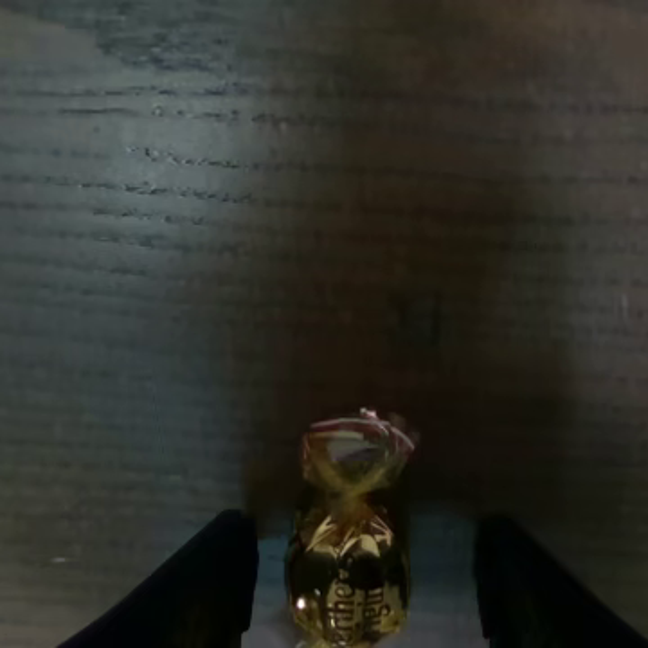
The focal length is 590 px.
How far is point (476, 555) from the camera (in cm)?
10.0
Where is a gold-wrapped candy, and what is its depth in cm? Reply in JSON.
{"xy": [348, 557], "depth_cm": 8.9}
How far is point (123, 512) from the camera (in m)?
0.105
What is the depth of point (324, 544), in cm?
8.0
